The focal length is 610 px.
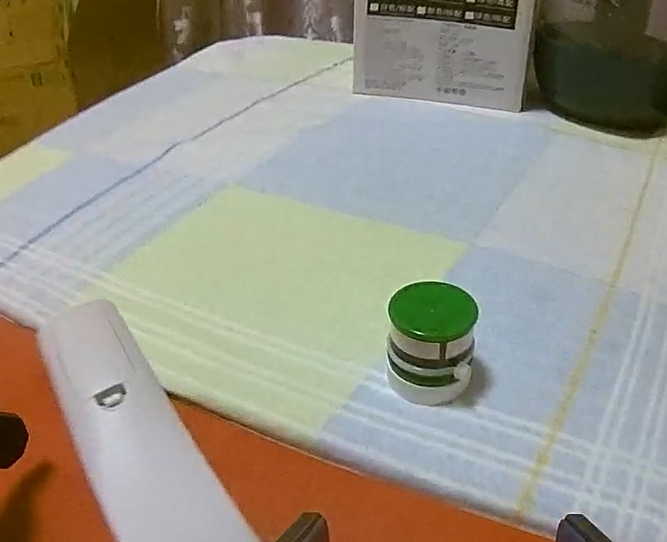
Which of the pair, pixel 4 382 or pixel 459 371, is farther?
pixel 4 382

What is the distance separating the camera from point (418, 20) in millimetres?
430

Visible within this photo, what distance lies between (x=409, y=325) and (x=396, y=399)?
3.1 centimetres

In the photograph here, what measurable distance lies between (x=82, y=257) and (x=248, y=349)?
0.413 feet

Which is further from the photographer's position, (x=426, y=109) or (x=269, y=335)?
(x=426, y=109)

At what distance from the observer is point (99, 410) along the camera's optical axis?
0.659 feet

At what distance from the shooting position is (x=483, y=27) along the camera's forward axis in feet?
1.371

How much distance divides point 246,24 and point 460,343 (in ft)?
5.227

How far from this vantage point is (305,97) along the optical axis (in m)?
0.477

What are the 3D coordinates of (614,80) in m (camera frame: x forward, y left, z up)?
(0.397, -0.192, 0.144)

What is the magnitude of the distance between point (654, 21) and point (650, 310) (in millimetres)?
247

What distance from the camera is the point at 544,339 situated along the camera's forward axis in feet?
0.774

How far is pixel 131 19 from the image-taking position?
3.504ft

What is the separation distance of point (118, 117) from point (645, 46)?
40.0 centimetres

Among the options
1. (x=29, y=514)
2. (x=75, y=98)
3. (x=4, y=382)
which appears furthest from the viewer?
(x=75, y=98)

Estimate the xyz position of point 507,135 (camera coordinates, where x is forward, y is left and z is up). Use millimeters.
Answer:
(408, -115, 96)

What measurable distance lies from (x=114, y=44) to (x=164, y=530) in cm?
108.4

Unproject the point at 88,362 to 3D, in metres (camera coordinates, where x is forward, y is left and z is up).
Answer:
(0.219, 0.093, -0.031)

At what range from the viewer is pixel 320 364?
0.231 metres

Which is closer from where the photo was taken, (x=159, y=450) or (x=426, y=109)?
(x=159, y=450)

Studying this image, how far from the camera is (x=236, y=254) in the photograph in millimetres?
297

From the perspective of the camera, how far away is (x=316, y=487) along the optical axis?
0.186 meters

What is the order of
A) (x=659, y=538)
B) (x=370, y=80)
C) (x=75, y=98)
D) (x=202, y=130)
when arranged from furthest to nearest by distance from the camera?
(x=75, y=98)
(x=370, y=80)
(x=202, y=130)
(x=659, y=538)
